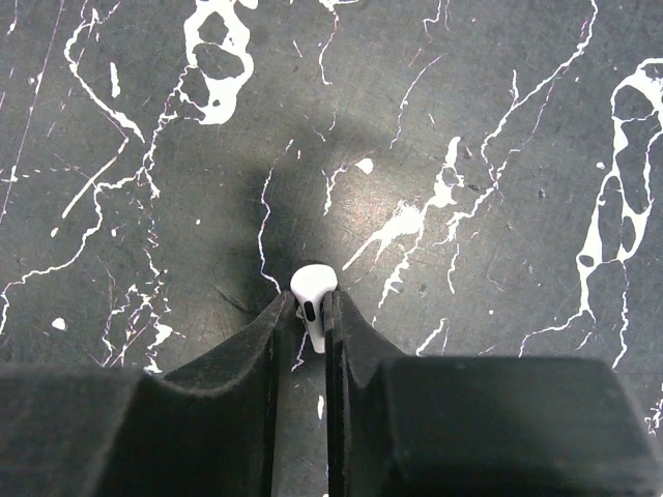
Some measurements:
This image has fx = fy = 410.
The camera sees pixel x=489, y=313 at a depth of 0.162 metres.
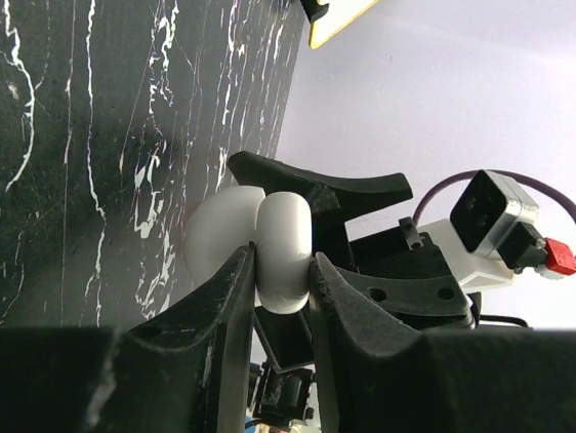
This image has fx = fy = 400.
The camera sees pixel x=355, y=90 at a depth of 0.690 metres.
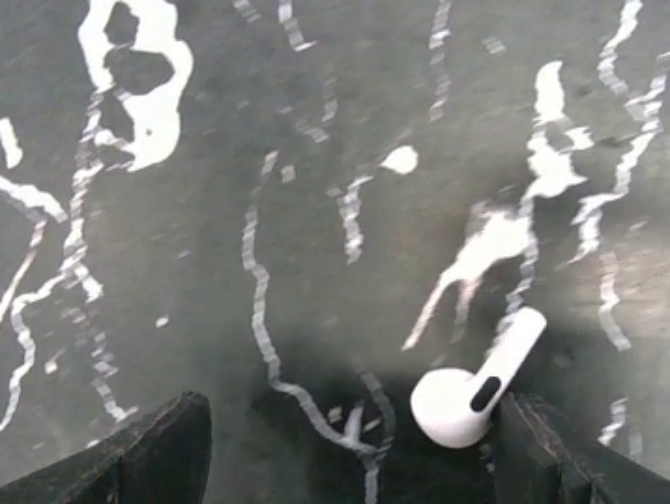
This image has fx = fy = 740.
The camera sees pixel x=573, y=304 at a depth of 0.147 metres.
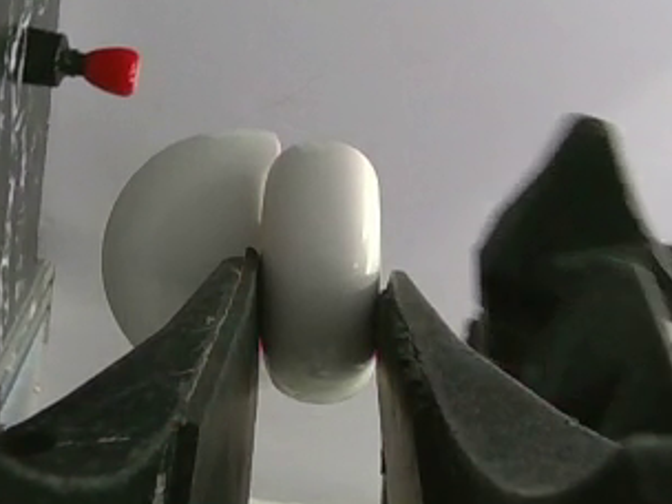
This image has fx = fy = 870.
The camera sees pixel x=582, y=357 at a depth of 0.244 metres.
